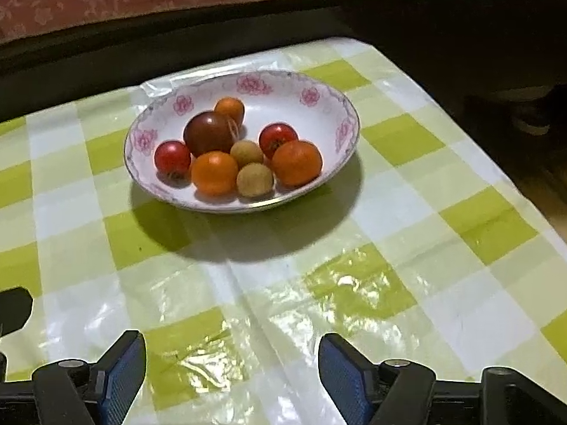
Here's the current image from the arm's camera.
what sideways direction should the dark tomato located at (173,160) move in to be centred in the image horizontally?
(A) right (B) left
-> A
With the dark tomato located at (173,160) as reference, select right or left: where is the small orange located at (296,162) in the image?
(A) left (B) right
-> B
Is the small orange located at (296,162) less broad than 5.4cm?
(A) Yes (B) No
-> A
